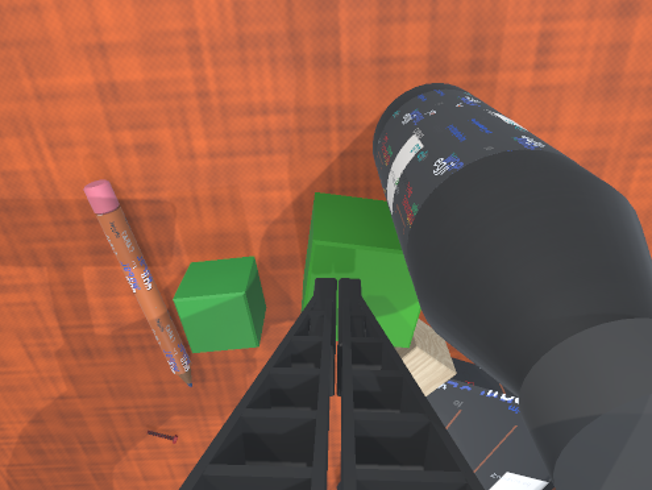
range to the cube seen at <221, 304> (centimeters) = 19.6
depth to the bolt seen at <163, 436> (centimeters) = 28.7
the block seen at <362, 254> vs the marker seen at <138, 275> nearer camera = block
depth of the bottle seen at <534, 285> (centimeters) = 7.6
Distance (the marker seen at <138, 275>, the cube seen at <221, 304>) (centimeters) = 5.1
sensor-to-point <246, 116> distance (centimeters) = 18.8
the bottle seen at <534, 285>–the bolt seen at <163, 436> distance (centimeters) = 28.2
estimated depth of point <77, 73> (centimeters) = 17.9
